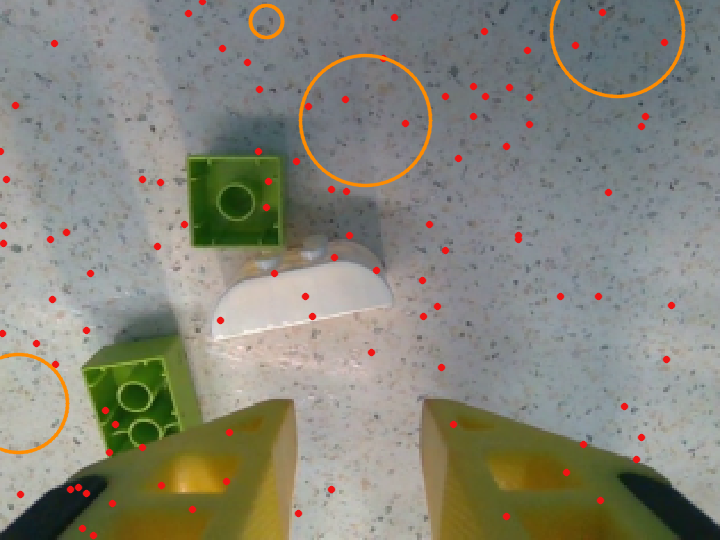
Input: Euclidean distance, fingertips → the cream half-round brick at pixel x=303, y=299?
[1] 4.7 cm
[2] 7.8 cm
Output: [2]
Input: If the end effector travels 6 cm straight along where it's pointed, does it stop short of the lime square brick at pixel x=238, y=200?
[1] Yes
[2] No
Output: [1]
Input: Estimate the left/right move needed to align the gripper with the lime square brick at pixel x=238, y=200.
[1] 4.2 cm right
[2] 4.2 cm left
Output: [2]
